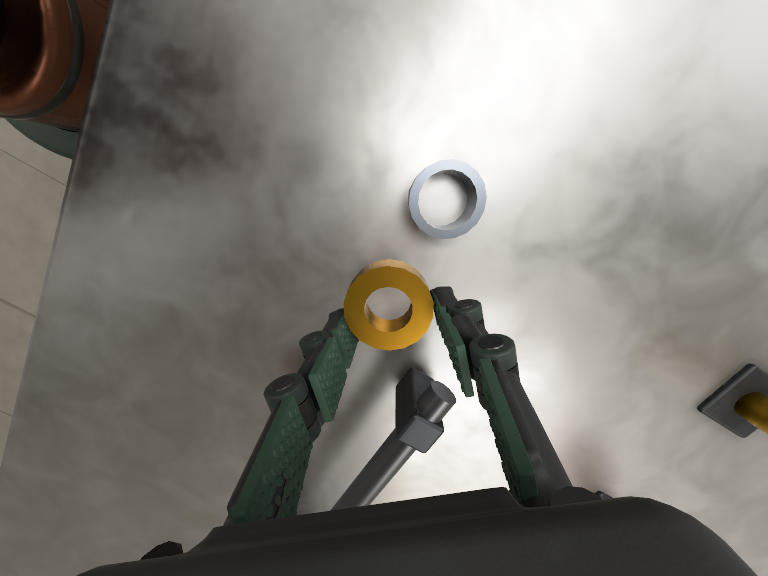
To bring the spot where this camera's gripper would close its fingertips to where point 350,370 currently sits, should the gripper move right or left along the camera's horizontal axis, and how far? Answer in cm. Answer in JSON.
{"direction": "left", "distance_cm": 3.3}

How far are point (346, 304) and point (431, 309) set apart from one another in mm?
49

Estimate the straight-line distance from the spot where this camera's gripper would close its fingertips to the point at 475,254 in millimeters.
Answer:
88

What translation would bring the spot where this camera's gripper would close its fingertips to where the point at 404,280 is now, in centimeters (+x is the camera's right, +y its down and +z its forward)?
(0.6, -2.8, -0.6)

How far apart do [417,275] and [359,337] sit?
51 millimetres

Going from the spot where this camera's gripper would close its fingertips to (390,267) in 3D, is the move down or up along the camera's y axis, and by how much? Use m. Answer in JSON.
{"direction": "up", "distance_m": 0.035}

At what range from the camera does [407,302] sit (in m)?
0.224

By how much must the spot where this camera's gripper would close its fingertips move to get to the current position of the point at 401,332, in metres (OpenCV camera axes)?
(0.005, 0.002, 0.004)

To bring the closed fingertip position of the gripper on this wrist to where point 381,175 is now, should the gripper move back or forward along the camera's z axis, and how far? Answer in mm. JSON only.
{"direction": "forward", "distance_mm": 29}

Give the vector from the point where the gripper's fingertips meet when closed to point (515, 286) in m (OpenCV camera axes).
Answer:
(0.092, -0.025, 0.048)

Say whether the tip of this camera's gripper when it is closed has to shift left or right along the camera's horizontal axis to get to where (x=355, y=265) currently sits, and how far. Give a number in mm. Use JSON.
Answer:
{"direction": "left", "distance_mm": 26}

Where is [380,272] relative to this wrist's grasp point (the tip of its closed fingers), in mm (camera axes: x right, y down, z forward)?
(-7, -33, -6)

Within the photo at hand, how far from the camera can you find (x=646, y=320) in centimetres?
22.1

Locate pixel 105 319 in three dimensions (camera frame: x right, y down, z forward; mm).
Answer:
(-227, 26, 240)

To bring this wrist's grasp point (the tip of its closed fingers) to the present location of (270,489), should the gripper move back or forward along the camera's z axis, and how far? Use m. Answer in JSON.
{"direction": "back", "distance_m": 0.090}

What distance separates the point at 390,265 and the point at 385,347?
0.164ft

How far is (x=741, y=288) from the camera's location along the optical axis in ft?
0.690

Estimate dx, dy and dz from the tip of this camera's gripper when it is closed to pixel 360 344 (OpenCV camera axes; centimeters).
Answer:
(-2.4, 2.1, 6.8)

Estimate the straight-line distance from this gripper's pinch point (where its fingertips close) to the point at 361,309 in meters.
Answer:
0.022

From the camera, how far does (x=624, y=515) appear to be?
3.5cm
